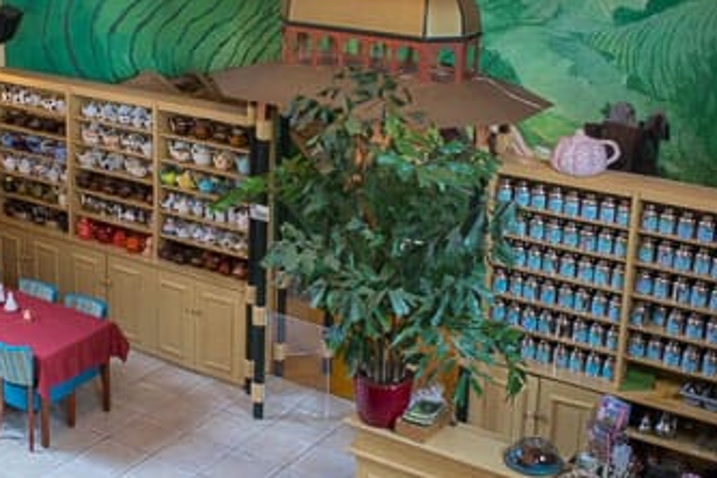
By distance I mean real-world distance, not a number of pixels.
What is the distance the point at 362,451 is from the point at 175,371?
3.43 metres

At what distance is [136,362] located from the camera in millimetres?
10665

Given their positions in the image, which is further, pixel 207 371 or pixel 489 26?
pixel 207 371

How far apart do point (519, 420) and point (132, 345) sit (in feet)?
12.4

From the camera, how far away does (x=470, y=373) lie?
277 inches

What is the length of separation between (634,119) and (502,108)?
1591 millimetres

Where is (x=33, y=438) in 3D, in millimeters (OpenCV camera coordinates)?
(-2551, 1565, 9249)

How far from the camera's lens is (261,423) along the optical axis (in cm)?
975

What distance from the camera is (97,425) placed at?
9559mm

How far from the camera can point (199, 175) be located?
1010 centimetres

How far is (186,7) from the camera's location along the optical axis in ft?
33.9

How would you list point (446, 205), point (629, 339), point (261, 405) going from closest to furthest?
point (446, 205) → point (629, 339) → point (261, 405)

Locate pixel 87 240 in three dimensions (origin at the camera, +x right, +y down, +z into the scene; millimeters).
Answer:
(-2504, 19, 10796)

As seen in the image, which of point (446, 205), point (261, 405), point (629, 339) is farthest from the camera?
point (261, 405)

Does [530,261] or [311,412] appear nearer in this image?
[530,261]

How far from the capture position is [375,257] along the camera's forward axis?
668cm

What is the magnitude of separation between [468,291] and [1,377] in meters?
4.14

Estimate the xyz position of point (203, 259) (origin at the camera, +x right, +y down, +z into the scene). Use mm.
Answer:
(-1354, 180, 10306)

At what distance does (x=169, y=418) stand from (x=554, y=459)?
3776 mm

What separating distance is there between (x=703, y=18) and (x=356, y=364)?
337 centimetres

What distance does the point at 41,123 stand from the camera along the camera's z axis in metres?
11.0

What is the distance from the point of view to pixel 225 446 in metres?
9.37

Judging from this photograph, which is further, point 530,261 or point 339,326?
point 530,261
